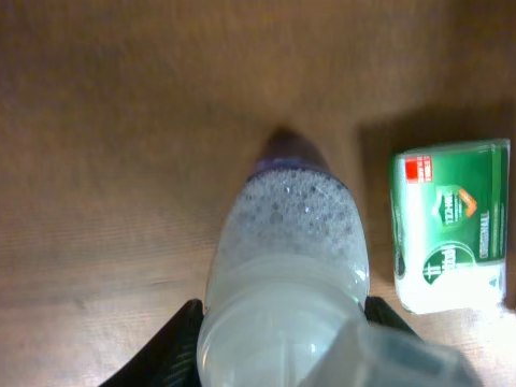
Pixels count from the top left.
<question>Looking at the green pack at column 449, row 177, how wide is it? Don't use digits.</question>
<answer>Fifty-six millimetres</answer>
